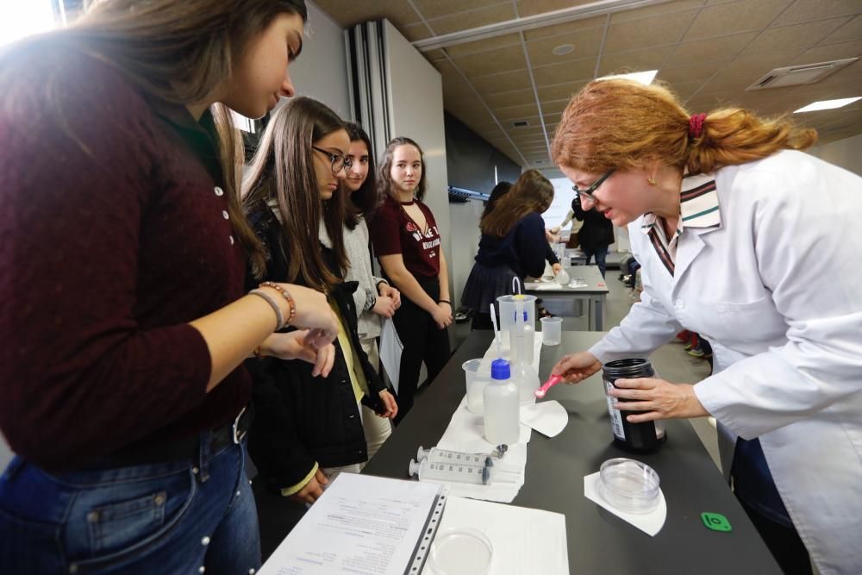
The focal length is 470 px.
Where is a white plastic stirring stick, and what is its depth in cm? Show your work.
Position in the image: (496, 332)
Edges: (491, 303), (500, 357)
Span in the image = √((500 − 491)² + (357 − 303)²) = 55 px
Actual span ≈ 12.5 cm
Depth = focal length × actual span ÷ span in the image = 470 × 12.5 ÷ 55 = 106.8 cm
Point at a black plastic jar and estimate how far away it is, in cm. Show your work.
Position in the image: (618, 417)
Edges: (620, 359), (641, 451)
Span in the image = √((641 − 620)² + (451 − 359)²) = 94 px
Actual span ≈ 14.1 cm
Depth = focal length × actual span ÷ span in the image = 470 × 14.1 ÷ 94 = 70.5 cm
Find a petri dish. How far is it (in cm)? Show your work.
Position in the image: (629, 485)
Edges: (600, 469), (658, 501)
Span in the image = √((658 − 600)² + (501 − 469)²) = 66 px
Actual span ≈ 8.9 cm
Depth = focal length × actual span ÷ span in the image = 470 × 8.9 ÷ 66 = 63.4 cm
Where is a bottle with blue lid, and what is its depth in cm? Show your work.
Position in the image: (502, 406)
Edges: (500, 359), (502, 443)
Span in the image = √((502 − 500)² + (443 − 359)²) = 84 px
Actual span ≈ 13.2 cm
Depth = focal length × actual span ÷ span in the image = 470 × 13.2 ÷ 84 = 73.9 cm
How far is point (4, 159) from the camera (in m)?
0.354
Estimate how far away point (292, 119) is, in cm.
99.0
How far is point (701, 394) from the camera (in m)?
0.692
